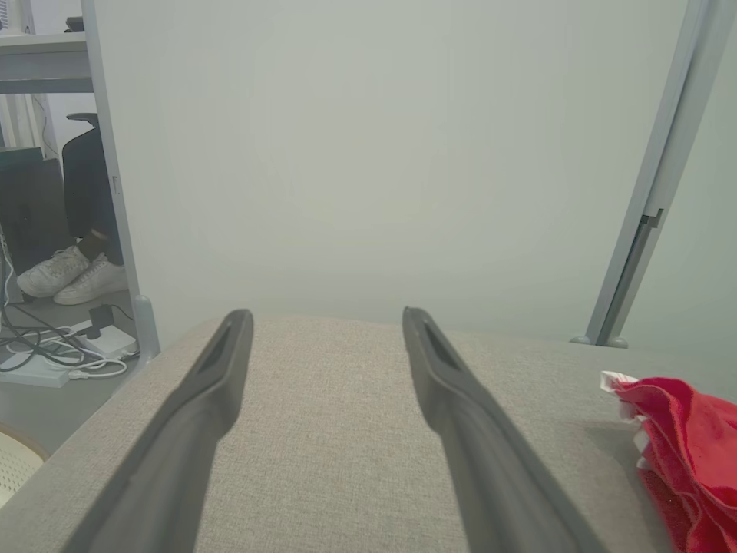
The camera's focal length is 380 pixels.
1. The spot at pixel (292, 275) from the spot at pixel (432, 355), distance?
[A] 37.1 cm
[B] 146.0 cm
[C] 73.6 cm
C
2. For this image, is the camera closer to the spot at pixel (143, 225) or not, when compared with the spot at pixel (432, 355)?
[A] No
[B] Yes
A
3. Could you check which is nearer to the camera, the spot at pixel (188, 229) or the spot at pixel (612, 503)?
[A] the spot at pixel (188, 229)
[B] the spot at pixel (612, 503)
B
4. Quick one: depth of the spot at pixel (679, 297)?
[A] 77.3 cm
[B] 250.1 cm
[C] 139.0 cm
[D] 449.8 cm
A
